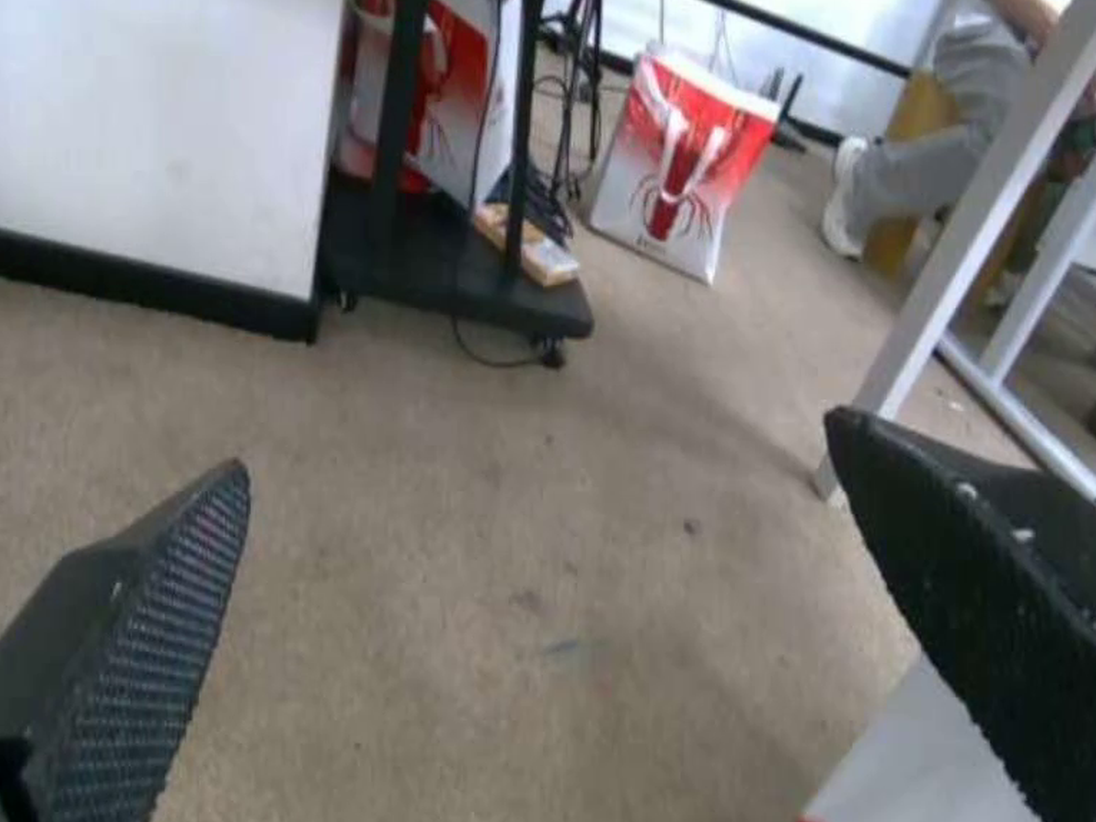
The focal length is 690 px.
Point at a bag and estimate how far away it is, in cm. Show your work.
Position in the image: (691, 135)
Edge pixels: (615, 134), (741, 185)
Size in pixels = √((741 − 615)² + (185 − 134)²) = 136 px
Actual size ≈ 25.9 cm
Distance = focal length × actual size / size in pixels = 690 × 25.9 / 136 = 131.4 cm
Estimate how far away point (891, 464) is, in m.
0.098
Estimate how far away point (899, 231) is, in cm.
186.5
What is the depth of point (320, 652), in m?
0.600
